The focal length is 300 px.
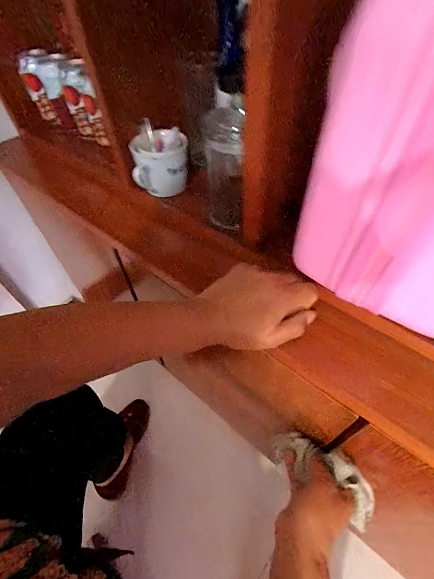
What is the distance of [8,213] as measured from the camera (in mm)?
813

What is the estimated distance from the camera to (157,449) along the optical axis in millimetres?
847

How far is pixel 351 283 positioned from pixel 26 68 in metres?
0.72

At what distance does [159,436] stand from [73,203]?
0.69m

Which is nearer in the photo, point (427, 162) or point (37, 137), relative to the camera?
point (427, 162)

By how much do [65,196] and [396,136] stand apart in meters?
0.78

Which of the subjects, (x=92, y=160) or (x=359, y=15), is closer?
(x=359, y=15)

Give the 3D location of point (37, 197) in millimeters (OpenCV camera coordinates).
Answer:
(-471, -239, 782)

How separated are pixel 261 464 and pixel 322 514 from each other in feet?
1.86

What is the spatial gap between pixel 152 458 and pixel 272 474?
13.24 inches

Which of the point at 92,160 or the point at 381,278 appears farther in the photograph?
the point at 92,160

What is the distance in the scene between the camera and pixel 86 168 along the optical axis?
2.165ft

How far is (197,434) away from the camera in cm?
86.9

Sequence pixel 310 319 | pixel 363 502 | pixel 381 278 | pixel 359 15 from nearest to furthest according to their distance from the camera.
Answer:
pixel 359 15 → pixel 381 278 → pixel 310 319 → pixel 363 502

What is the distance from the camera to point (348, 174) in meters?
0.20

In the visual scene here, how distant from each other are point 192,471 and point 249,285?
2.431 feet

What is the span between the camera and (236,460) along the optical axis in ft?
2.70

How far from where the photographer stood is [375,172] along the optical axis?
18.9cm

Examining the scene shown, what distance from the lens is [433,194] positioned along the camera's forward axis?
174 mm

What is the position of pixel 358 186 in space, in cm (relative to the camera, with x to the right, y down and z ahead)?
(9.7, -7.0, 20.3)

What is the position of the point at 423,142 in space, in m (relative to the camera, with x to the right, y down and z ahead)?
(0.112, -0.079, 0.161)

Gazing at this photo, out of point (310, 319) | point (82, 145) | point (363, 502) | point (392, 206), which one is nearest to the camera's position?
point (392, 206)

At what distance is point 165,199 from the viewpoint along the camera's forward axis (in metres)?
0.45
